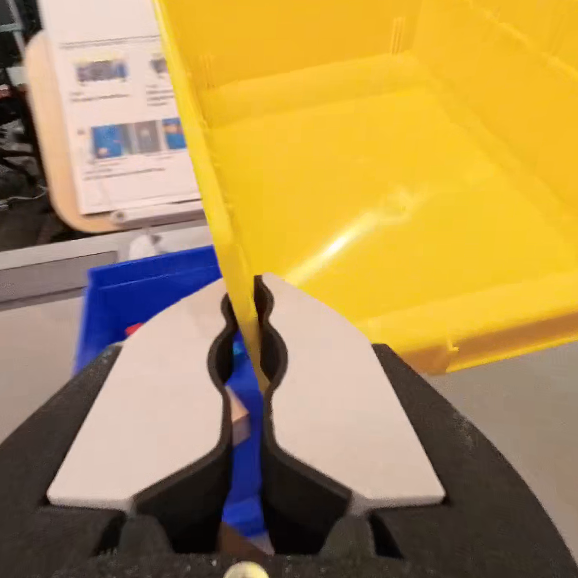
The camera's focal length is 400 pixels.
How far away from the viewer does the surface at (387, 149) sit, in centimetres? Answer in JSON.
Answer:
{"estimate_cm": 28.1}
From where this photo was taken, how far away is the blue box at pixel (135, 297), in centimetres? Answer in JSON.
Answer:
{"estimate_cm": 46.7}
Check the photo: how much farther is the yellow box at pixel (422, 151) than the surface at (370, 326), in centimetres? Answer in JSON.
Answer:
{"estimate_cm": 14.6}
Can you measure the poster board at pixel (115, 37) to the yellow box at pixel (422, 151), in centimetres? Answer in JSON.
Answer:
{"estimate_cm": 40.3}
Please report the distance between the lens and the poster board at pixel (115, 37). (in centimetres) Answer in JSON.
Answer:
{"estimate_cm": 47.1}
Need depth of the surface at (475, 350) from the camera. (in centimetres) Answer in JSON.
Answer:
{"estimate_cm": 14.7}
